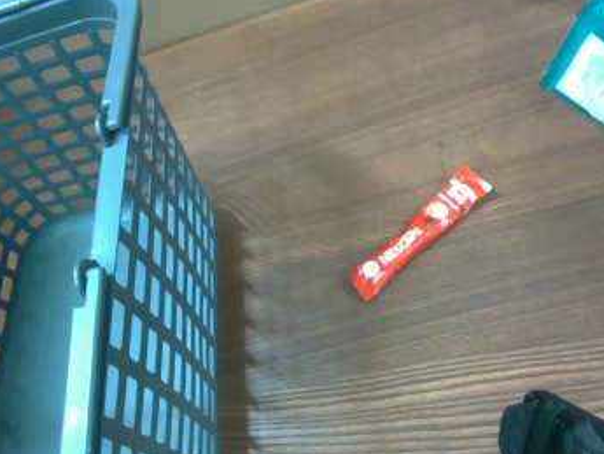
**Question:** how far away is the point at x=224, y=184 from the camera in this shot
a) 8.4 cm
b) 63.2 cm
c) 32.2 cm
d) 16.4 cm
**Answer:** b

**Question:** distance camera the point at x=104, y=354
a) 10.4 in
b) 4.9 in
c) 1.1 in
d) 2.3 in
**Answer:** a

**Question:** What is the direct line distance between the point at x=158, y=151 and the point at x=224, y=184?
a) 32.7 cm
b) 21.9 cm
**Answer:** b

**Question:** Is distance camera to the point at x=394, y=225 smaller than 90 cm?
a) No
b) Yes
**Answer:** b

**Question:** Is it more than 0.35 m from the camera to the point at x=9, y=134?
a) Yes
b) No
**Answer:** a

